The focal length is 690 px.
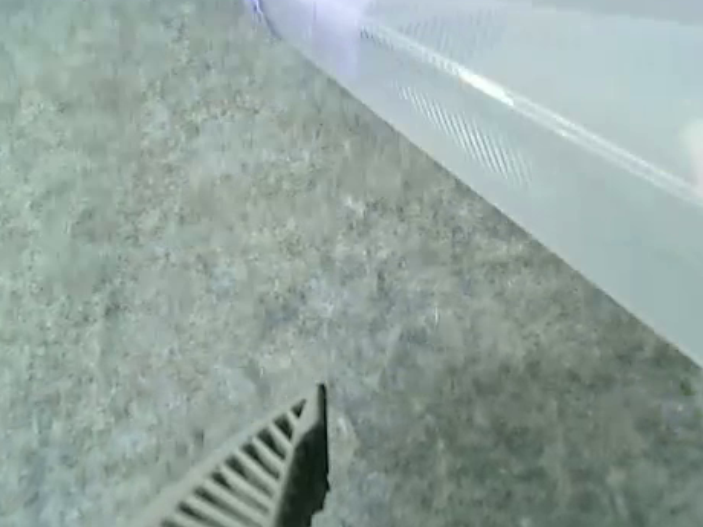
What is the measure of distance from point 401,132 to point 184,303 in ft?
0.311

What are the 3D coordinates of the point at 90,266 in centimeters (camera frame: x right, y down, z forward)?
(-8.6, 0.1, 23.3)

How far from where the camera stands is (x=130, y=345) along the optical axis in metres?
0.218

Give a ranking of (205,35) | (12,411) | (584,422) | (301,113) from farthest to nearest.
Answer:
(205,35) → (301,113) → (12,411) → (584,422)

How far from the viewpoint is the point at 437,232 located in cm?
22.3

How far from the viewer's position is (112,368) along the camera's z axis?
21.5 cm

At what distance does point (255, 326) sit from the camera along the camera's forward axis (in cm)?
21.5

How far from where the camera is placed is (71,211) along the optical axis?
0.803ft

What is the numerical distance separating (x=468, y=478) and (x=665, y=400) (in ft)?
0.195

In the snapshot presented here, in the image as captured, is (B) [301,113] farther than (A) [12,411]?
Yes

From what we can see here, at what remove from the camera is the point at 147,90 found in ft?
0.883

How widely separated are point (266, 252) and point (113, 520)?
0.299 feet

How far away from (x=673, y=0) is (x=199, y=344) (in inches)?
8.15

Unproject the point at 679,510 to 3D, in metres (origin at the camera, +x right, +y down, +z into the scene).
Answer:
(0.085, 0.064, 0.174)

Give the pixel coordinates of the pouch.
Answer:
(584, 110)

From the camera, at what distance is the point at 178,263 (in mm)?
230

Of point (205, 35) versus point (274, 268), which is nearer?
point (274, 268)

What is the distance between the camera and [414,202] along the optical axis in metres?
0.230
